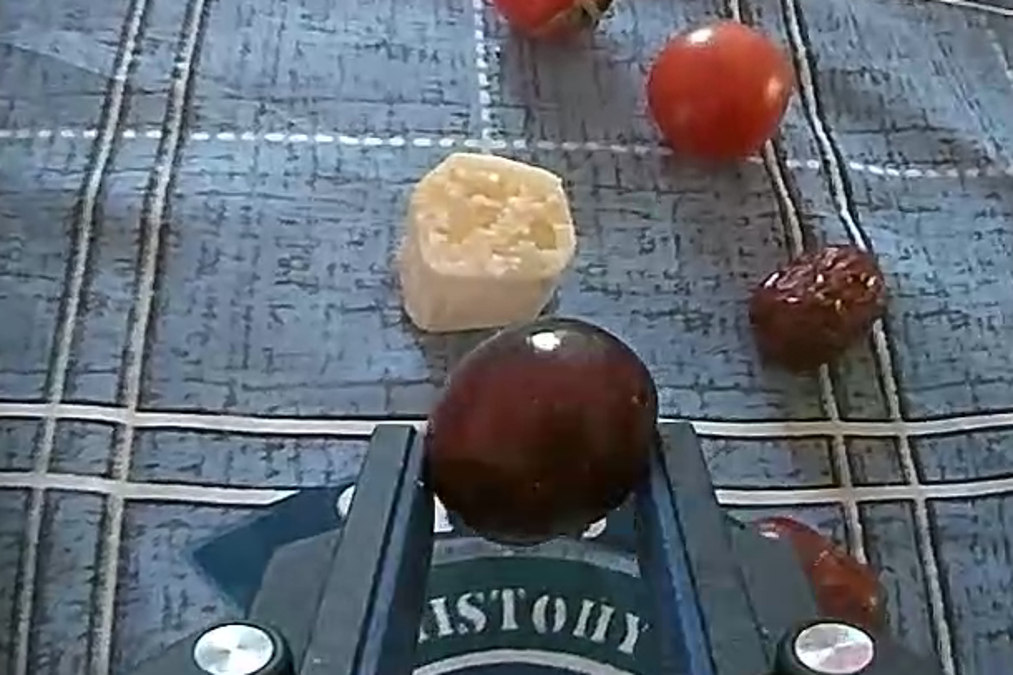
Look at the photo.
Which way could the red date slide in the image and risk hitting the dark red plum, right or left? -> left
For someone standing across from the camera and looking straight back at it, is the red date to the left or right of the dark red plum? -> left
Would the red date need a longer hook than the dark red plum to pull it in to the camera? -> yes
